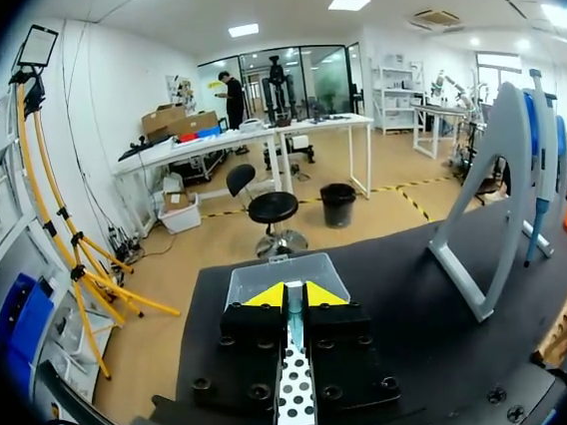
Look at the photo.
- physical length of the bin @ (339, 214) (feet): 1.1
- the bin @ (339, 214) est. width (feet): 0.7
